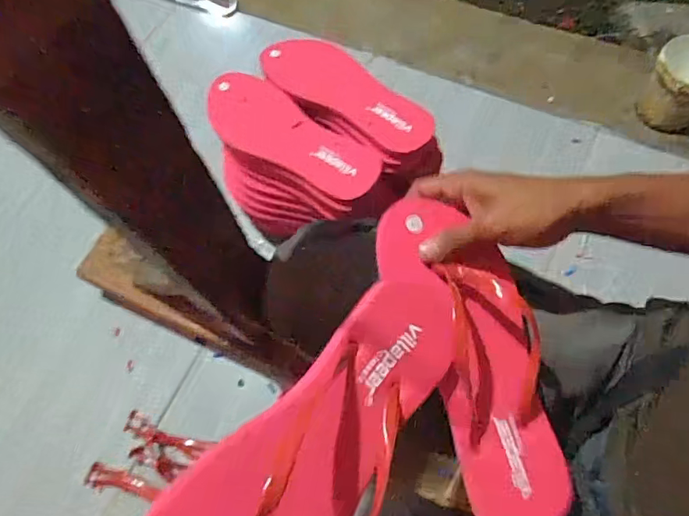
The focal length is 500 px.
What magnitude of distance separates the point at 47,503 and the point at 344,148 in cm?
70.1

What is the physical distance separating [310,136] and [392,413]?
38.9 centimetres

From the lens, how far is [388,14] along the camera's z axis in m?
1.09

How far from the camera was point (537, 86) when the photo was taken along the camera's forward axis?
3.469ft

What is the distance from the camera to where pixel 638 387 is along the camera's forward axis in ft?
1.22

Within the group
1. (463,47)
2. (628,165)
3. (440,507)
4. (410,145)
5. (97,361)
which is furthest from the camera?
(463,47)

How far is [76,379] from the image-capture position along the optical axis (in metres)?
0.89

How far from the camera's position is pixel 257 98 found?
623mm

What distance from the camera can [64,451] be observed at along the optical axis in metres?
0.84

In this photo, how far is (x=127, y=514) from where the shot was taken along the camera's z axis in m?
0.79

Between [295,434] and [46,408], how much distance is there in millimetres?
746

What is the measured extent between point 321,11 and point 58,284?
2.522 ft

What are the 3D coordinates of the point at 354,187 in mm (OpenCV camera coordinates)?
(13, -85, 604)

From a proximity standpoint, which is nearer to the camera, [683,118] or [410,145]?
[410,145]

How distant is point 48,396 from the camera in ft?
2.83

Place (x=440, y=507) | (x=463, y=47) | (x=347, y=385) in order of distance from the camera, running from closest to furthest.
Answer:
(x=347, y=385) < (x=440, y=507) < (x=463, y=47)

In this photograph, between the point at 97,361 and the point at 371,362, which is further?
the point at 97,361

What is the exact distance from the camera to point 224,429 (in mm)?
670

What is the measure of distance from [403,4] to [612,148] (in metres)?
0.55

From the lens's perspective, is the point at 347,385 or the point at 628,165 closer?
the point at 347,385

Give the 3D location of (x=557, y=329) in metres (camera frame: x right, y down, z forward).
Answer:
(0.184, 0.062, 0.420)

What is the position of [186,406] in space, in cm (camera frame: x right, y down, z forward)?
(-20.9, 19.9, 68.2)

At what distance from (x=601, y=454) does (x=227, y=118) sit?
1.733ft
